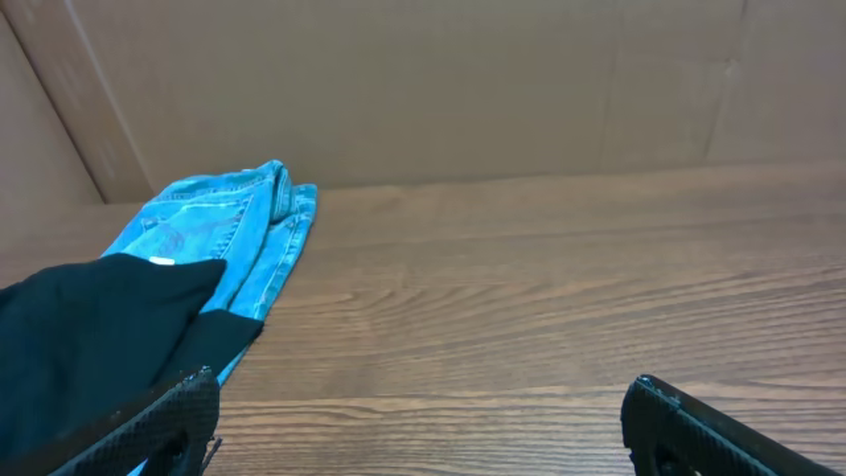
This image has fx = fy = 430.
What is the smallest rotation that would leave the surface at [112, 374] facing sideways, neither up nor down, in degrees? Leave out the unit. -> 85
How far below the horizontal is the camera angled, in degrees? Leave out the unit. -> 30
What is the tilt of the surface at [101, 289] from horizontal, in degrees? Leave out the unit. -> 24
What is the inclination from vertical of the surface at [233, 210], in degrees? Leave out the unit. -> 78
